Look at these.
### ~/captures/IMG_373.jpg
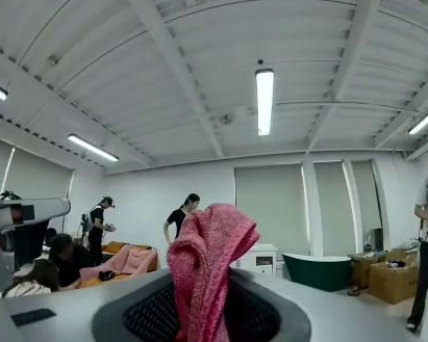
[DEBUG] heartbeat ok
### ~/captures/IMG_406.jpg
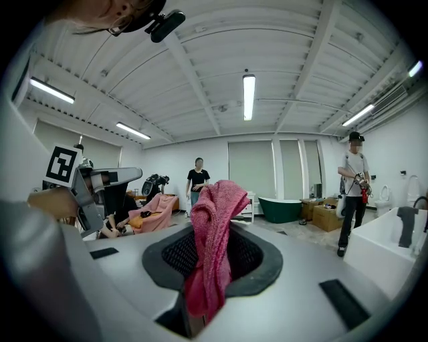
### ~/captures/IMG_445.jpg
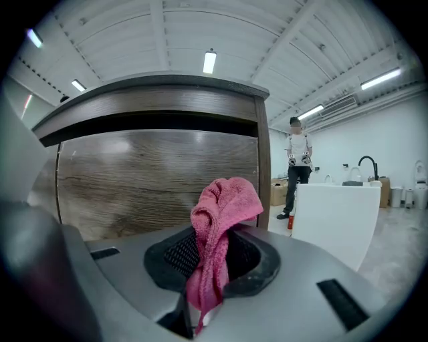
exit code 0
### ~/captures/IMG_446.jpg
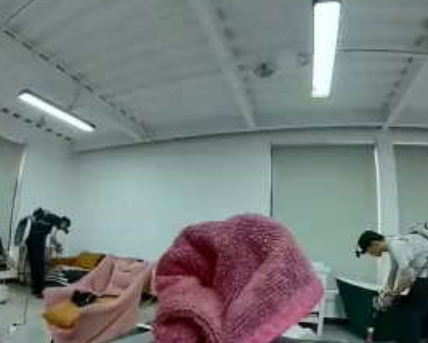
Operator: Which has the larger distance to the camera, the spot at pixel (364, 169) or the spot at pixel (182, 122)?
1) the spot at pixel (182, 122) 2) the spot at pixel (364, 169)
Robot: 1)
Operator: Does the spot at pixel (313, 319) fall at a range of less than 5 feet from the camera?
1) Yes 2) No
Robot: 2)
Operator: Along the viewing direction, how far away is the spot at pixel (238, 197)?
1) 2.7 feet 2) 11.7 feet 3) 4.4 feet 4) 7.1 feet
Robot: 2)
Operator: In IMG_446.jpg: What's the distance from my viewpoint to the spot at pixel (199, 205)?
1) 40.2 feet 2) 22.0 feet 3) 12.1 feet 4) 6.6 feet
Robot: 3)
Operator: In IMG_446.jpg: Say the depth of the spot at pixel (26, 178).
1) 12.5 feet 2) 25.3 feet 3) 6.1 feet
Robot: 1)
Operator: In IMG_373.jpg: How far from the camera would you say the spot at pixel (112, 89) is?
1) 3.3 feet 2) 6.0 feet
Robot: 2)
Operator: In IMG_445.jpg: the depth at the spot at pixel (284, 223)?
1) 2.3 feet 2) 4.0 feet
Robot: 2)
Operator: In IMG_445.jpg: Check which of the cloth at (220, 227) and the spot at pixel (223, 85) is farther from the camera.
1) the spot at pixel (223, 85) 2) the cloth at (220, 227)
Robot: 1)
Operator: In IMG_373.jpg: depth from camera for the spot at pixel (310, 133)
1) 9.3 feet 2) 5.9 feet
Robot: 1)
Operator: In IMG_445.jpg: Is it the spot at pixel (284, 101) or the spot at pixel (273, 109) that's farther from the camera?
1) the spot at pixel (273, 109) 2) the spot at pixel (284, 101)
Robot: 1)
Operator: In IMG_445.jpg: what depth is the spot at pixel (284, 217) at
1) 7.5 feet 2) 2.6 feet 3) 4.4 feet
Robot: 3)
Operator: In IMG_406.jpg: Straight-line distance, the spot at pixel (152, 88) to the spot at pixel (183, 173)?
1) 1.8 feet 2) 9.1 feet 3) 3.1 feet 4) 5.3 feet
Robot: 2)
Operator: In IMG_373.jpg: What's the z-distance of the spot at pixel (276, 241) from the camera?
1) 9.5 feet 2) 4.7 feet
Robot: 1)
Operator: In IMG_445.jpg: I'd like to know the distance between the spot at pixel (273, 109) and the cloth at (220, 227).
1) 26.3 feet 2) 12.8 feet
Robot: 2)
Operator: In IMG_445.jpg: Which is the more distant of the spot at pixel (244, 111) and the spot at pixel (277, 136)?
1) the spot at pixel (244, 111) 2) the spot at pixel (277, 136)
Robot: 2)
